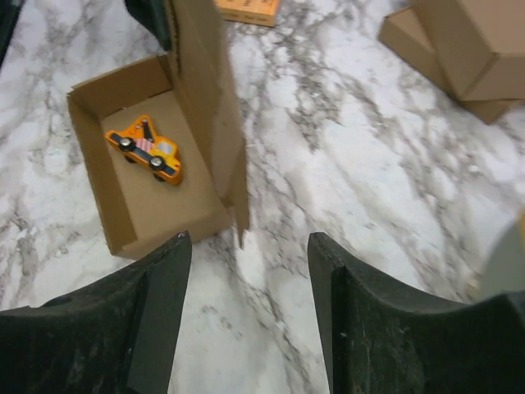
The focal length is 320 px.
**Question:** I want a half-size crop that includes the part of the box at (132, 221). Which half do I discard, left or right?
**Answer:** Right.

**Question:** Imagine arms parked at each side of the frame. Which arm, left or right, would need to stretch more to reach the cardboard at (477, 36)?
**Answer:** Left.

